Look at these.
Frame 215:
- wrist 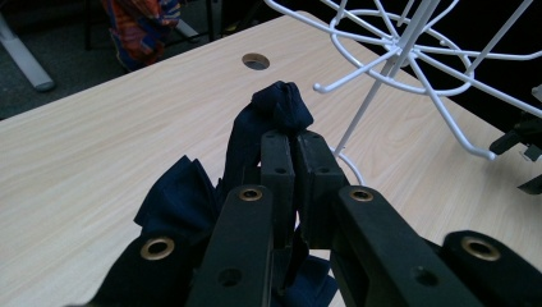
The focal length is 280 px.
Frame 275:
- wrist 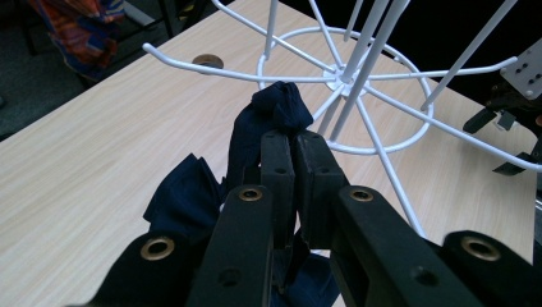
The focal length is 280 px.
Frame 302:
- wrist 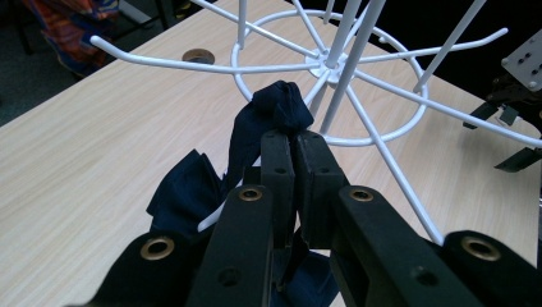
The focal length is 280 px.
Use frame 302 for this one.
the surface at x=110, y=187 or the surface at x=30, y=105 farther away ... the surface at x=30, y=105
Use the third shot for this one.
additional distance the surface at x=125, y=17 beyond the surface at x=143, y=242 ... 51.1 in
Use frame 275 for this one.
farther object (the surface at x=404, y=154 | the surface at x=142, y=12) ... the surface at x=142, y=12
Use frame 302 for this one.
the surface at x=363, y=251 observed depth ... 2.4 in
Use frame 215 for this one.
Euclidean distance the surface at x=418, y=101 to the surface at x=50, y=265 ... 23.0 in
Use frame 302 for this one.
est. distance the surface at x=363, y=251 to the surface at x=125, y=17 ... 64.9 in
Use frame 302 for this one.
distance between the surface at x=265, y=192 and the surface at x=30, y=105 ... 54.1 in
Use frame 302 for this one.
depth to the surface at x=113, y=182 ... 11.9 in
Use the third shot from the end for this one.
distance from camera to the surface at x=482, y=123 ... 20.6 in
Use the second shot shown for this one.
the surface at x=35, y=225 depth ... 11.0 in
